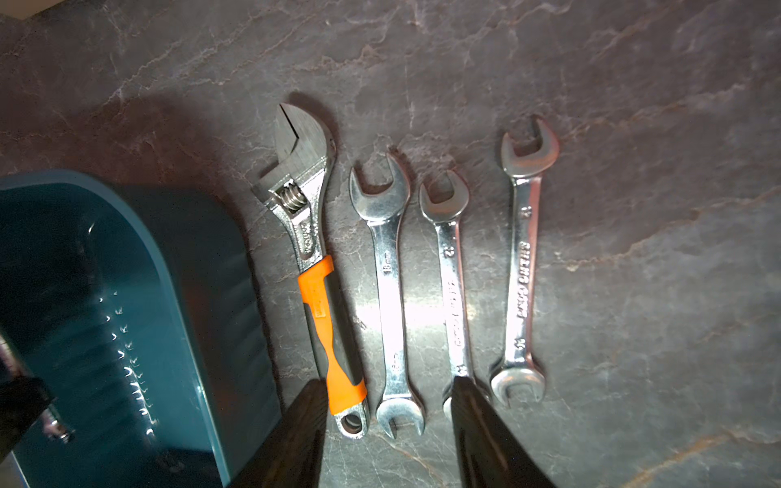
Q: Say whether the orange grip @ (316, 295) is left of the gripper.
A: Yes.
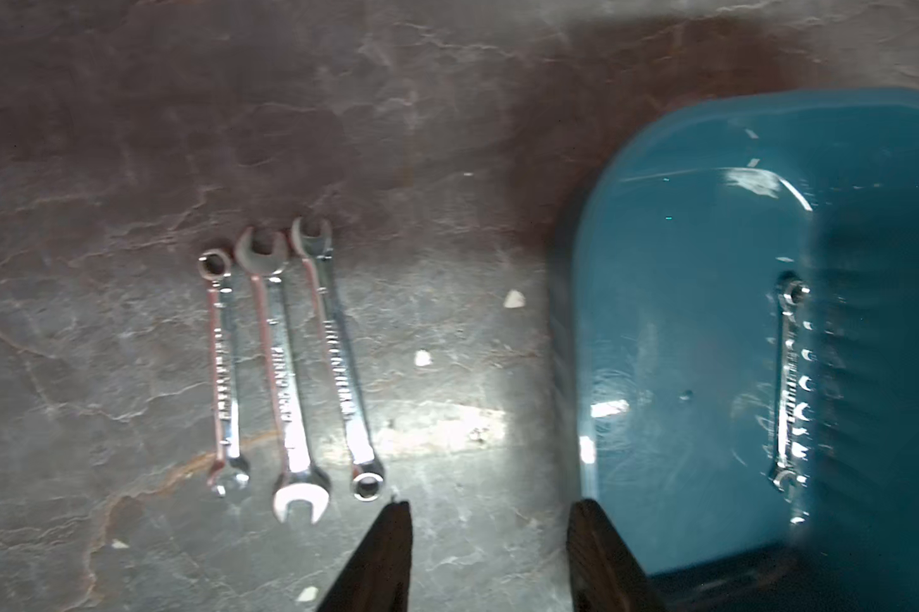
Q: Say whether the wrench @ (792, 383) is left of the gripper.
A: No.
